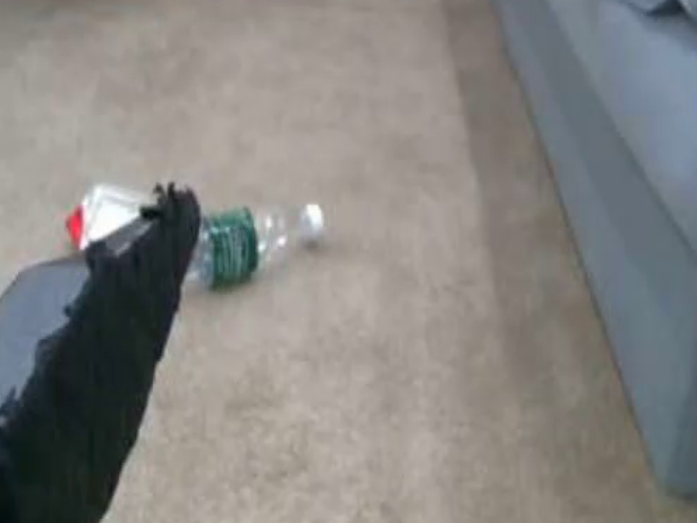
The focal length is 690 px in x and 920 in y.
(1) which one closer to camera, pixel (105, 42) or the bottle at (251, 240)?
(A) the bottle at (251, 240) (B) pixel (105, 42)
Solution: A
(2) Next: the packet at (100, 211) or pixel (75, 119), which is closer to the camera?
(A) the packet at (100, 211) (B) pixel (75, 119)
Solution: A
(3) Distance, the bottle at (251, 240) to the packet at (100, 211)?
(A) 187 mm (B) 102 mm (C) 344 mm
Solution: A
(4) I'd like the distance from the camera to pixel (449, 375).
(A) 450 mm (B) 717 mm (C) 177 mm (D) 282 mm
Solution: B
